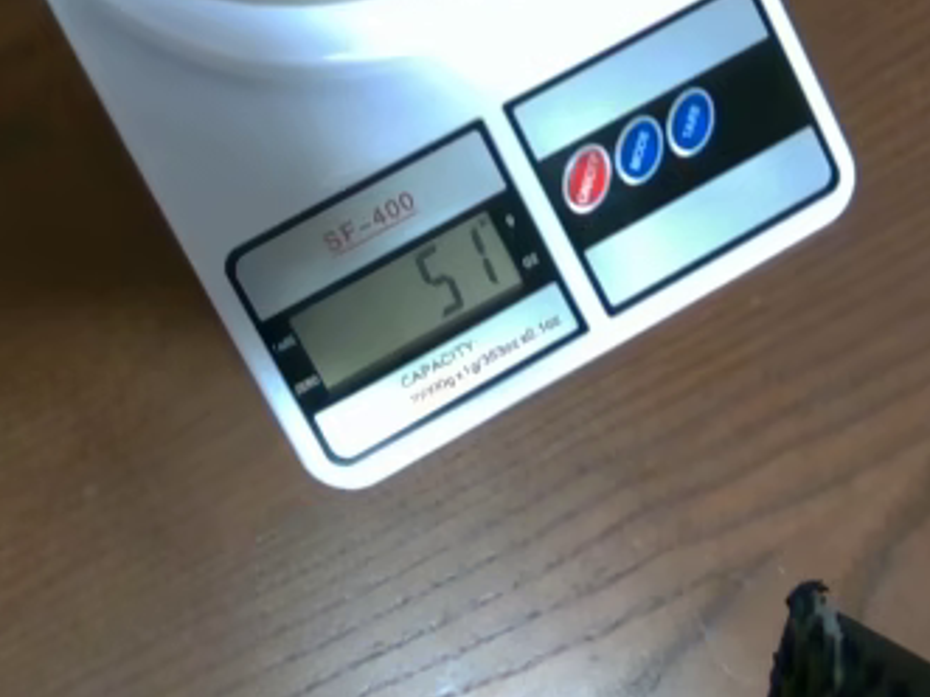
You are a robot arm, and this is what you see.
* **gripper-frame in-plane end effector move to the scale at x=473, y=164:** 1.1 in right, then 0.6 in up.
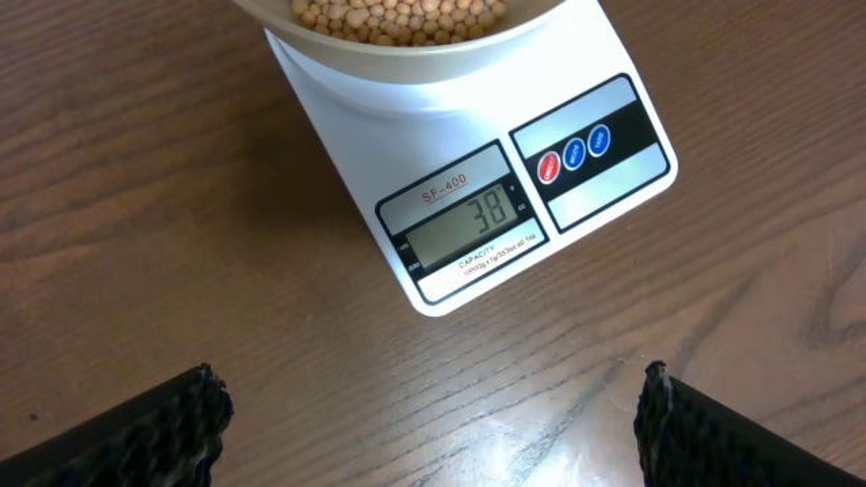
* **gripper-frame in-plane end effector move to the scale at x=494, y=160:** 1.1 in right, then 0.6 in up.
